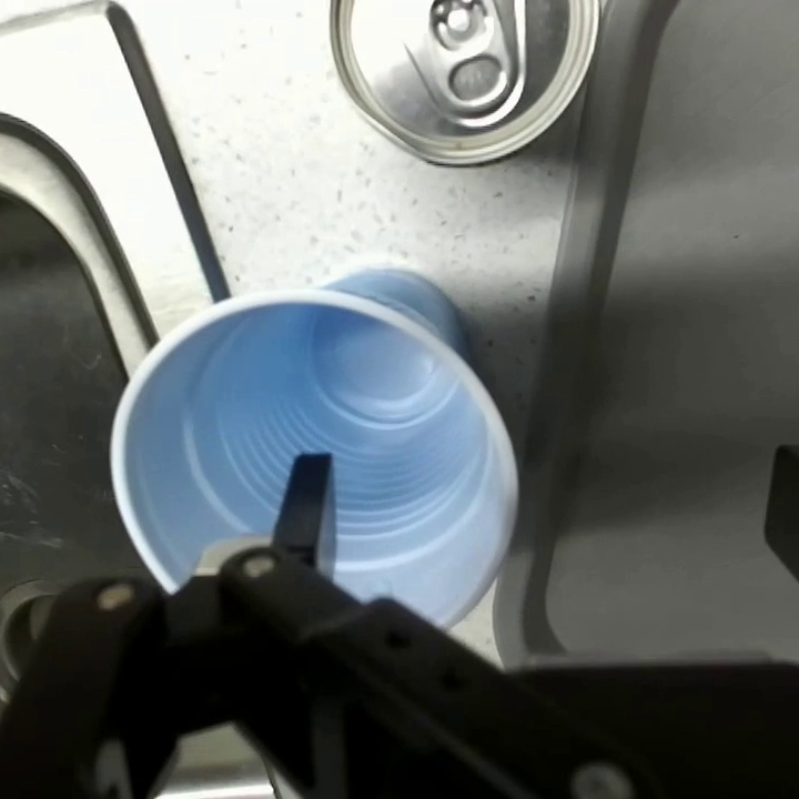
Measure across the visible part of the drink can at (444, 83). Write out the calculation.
True size ≈ 4.8 cm
Endpoints: (342, 83), (582, 83)
Size in the image = 582 - 342 = 240 px
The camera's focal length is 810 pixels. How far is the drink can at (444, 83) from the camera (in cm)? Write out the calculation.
Distance from the camera = focal length × true size / size in the image = 810 × 4.8 / 240 = 16.2 cm
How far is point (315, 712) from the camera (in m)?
0.100
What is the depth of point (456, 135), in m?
0.168
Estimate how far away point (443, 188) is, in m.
0.273
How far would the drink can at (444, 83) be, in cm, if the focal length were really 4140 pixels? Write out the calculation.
Distance from the camera = focal length × true size / size in the image = 4140 × 4.8 / 240 = 82.8 cm
